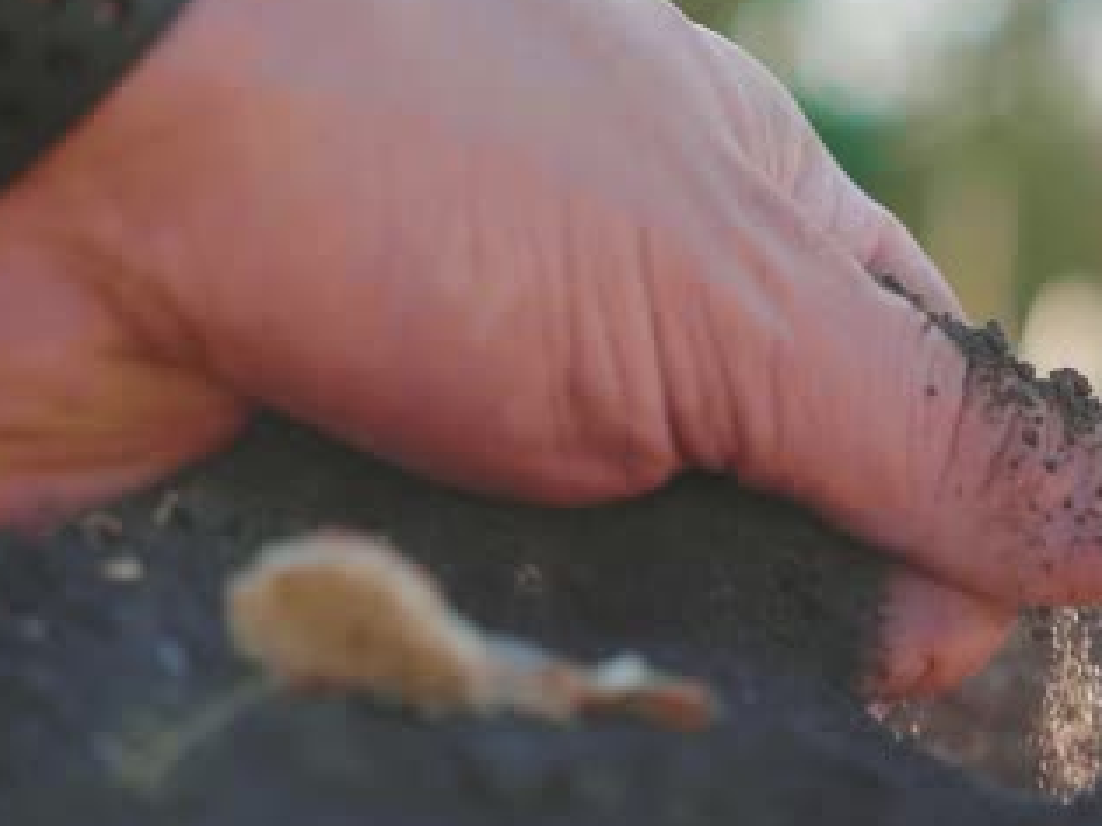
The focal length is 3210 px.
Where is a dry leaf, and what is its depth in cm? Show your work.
Position in the image: (425, 642)
Edges: (232, 589), (711, 719)
Apparent span = √((711 − 232)² + (719 − 589)²) = 496 px
Actual span ≈ 5.0 cm
Distance from the camera = focal length × actual span / apparent span = 3210 × 5.0 / 496 = 32.4 cm
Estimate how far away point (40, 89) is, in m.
0.41
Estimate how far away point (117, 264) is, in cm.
42.4
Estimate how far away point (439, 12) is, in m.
0.43
